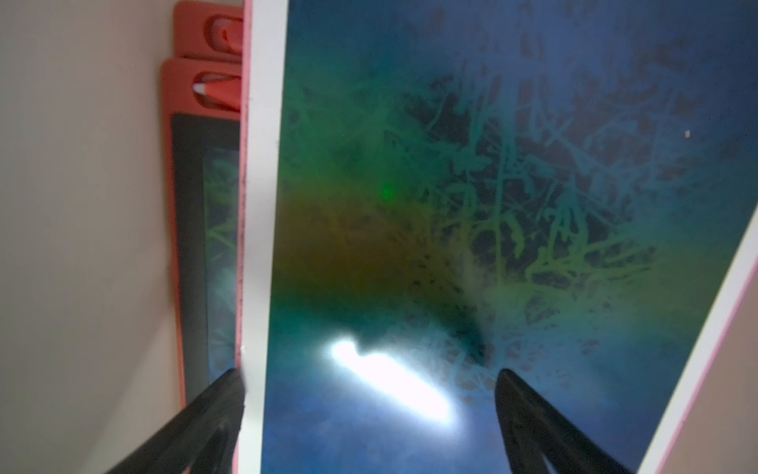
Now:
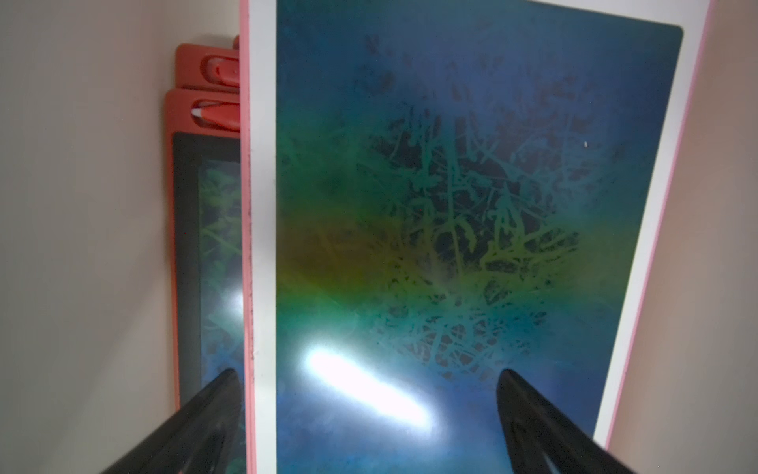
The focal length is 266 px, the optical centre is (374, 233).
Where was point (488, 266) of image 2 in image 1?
[535, 277]
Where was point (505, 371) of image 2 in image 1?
on the gripper
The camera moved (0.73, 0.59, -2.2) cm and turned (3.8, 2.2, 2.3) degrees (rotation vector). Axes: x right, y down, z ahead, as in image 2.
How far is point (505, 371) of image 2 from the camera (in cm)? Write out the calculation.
In image 1: it moves with the camera, so can't triangulate
Depth ≈ 9.4 cm
